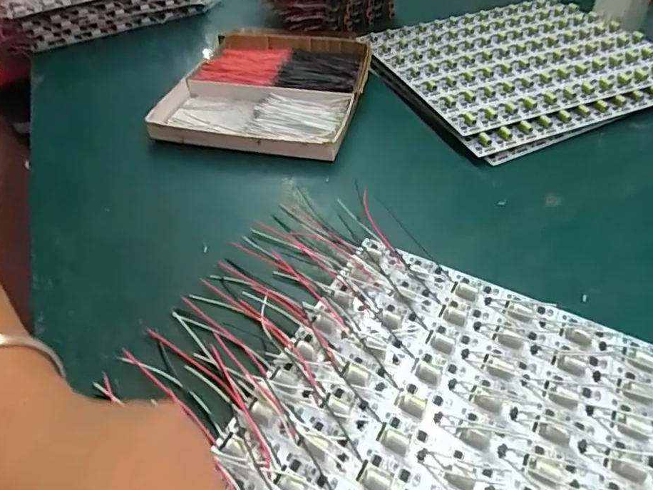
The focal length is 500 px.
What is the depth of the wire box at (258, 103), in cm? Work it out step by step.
Endpoints: (151, 109), (347, 130)
Actual size ≈ 21.2 cm
Size in the image = √((347 - 151)² + (130 - 109)²) = 197 px
Depth = focal length × actual size / size in the image = 500 × 21.2 / 197 = 53.8 cm
